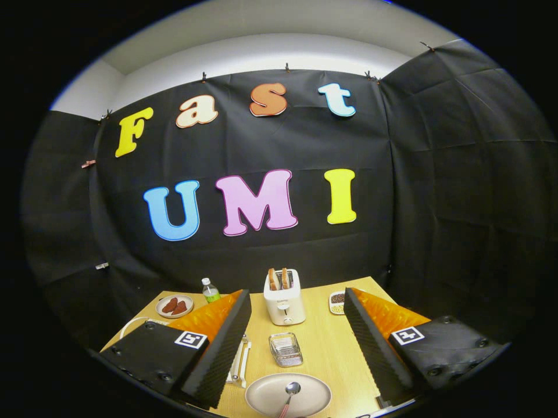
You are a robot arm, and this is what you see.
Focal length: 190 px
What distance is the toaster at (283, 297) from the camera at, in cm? 52.0 cm
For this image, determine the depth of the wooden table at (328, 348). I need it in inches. 15.5 in
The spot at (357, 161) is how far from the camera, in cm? 88.9 cm
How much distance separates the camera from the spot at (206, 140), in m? 0.819 m
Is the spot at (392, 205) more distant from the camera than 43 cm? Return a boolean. true
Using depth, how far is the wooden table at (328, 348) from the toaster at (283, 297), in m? 0.237 m
